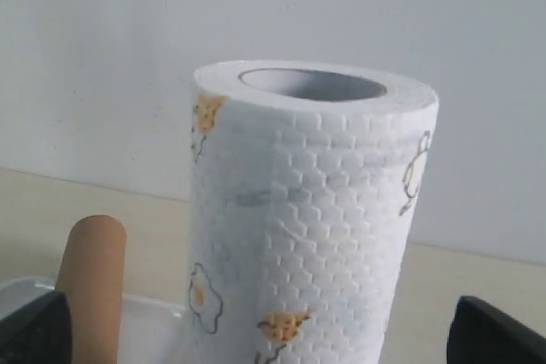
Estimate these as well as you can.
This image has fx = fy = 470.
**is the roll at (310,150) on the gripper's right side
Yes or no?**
Yes.

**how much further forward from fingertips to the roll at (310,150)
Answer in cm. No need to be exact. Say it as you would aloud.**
Two centimetres.

